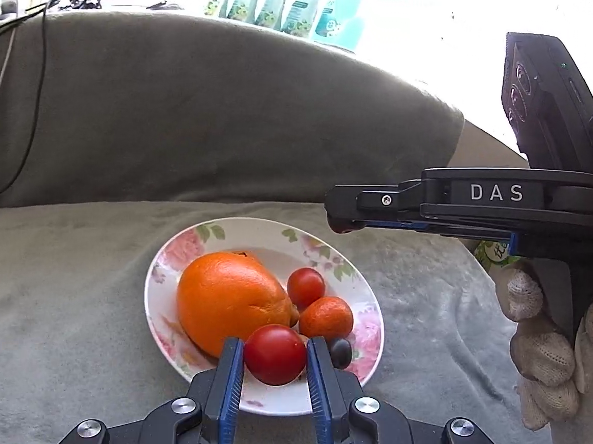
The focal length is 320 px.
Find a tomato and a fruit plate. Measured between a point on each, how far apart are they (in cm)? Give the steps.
Tomato: at (274, 348), depth ≈ 11.3 cm
Fruit plate: at (285, 248), depth ≈ 28.2 cm
Difference across the image ≈ 4.6 cm
Depth difference = 28.2 - 11.3 = 16.9 cm
Straight-line distance = √(difference across the image² + depth difference²) = √(4.6² + 16.9²) = 17.5 cm
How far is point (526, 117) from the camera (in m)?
0.111
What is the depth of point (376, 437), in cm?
6.4
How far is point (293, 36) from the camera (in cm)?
26.4
